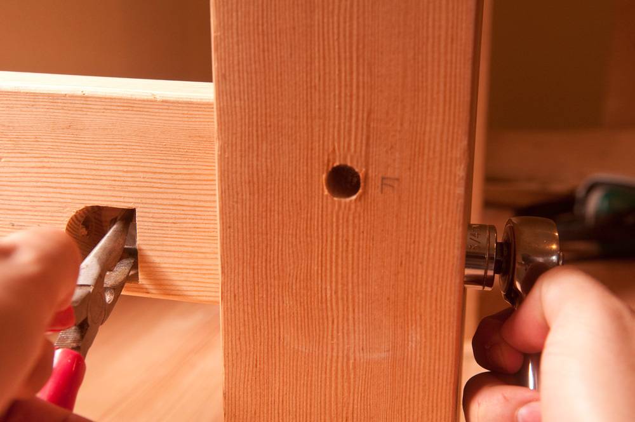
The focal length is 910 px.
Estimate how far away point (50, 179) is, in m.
0.308
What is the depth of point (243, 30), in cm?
25.2
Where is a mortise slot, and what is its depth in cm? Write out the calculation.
Pixel: (97, 229)
Edge pixels: (73, 215), (136, 252)
Span in pixels = √((136 − 73)² + (252 − 215)²) = 73 px
Real span ≈ 2.7 cm
Distance from the camera = focal length × real span / span in pixels = 910 × 2.7 / 73 = 33.7 cm
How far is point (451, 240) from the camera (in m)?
0.255
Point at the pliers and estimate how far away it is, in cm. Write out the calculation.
Pixel: (91, 309)
Edge pixels: (54, 402), (129, 210)
Span in pixels = √((129 − 54)² + (402 − 210)²) = 206 px
Real span ≈ 6.7 cm
Distance from the camera = focal length × real span / span in pixels = 910 × 6.7 / 206 = 29.6 cm
